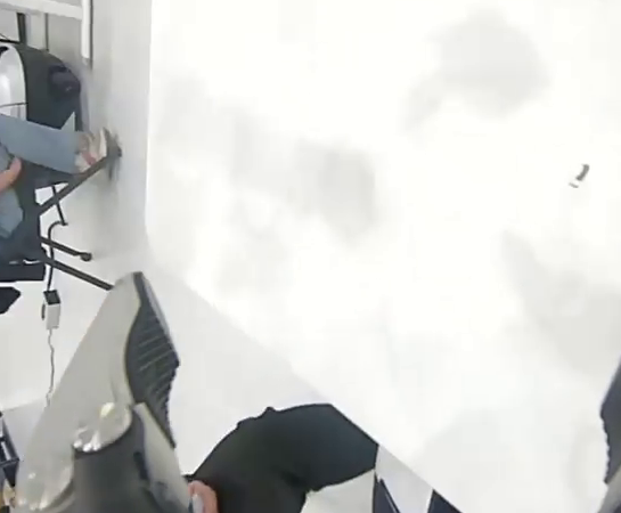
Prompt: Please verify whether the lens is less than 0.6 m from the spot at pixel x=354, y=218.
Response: Yes

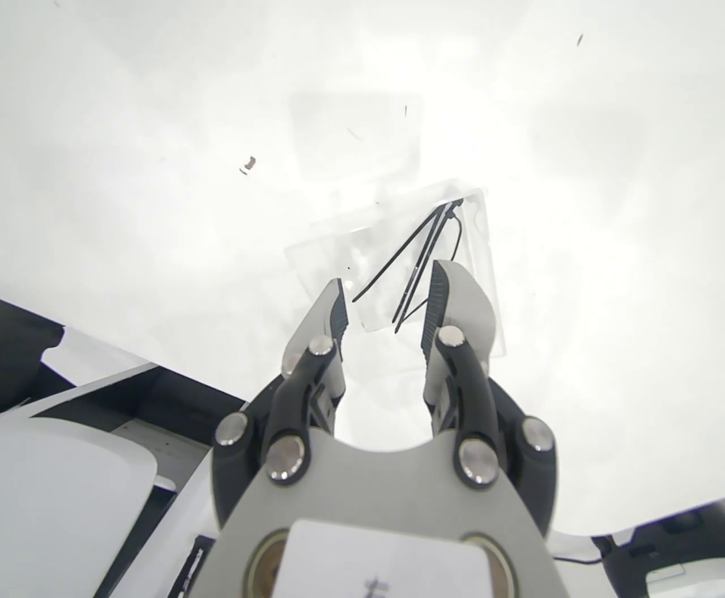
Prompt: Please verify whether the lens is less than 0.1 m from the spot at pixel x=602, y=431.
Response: No

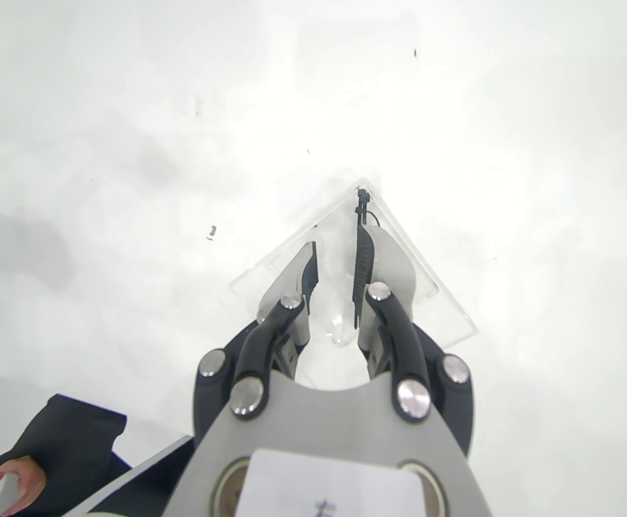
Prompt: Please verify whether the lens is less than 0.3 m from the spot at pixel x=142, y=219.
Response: Yes

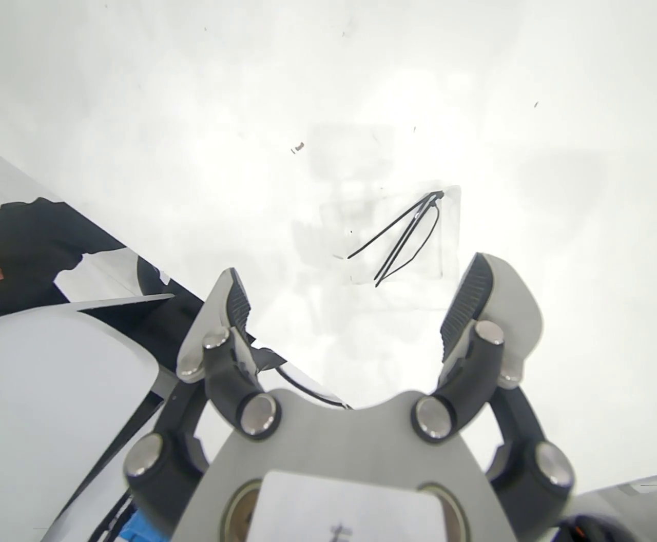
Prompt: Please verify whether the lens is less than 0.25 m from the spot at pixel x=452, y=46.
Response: Yes

